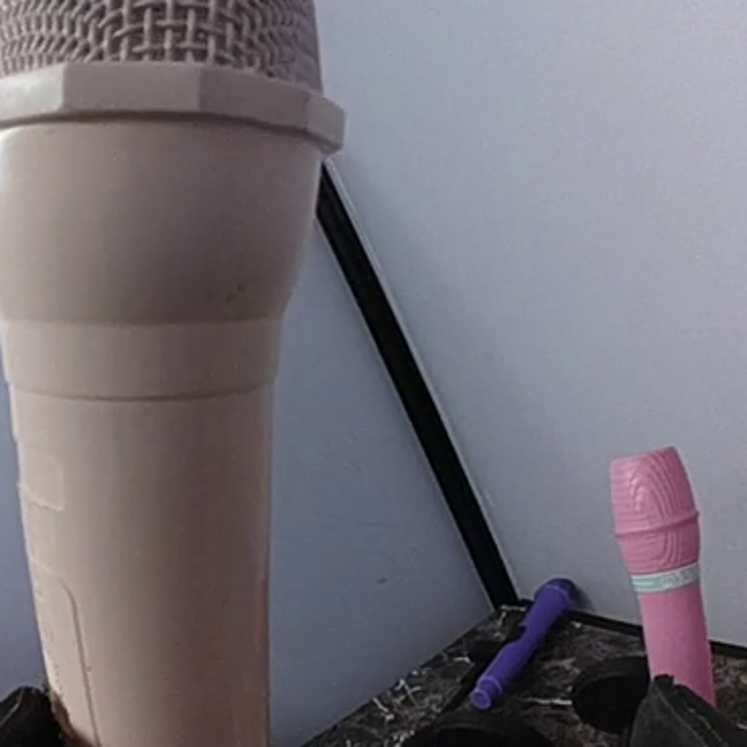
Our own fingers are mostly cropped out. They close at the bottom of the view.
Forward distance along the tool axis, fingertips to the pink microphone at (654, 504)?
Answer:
About 19.4 centimetres
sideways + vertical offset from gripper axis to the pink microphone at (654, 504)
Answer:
Right 14.7 centimetres, then down 10.0 centimetres
